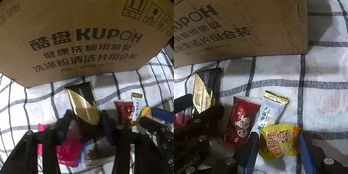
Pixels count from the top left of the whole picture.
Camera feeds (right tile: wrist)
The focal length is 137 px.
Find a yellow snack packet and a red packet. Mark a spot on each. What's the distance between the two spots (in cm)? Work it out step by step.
Yellow snack packet: at (279, 142), depth ≈ 12.0 cm
Red packet: at (240, 123), depth ≈ 13.1 cm
Gap in the image plane ≈ 4.1 cm
Depth gap = 13.1 − 12.0 = 1.1 cm
Total distance = √(gap in the image plane² + depth gap²) = √(4.1² + 1.1²) = 4.2 cm
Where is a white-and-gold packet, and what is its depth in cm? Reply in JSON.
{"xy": [270, 112], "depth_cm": 13.6}
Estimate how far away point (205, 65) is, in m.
0.179
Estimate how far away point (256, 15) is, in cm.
8.7
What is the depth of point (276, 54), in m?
0.153
